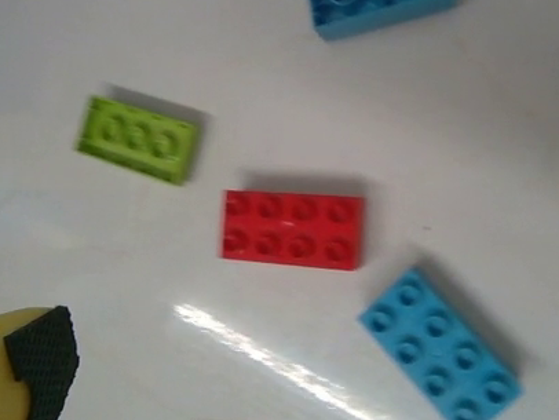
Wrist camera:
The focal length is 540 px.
<question>After the green brick near (x=136, y=138) and the blue brick near (x=448, y=361) trade places, the blue brick near (x=448, y=361) ends up on which side of where it started in the image, left or right?</question>
<answer>left</answer>
<question>Which direction, right or left, would the blue brick near (x=448, y=361) travel in this view if relocated farther from the gripper on the same side?</question>
<answer>right</answer>
<question>In the camera's view, should the gripper head right or left to get from the red lego near (x=274, y=227) to the green brick near (x=136, y=138)?</question>
<answer>left</answer>
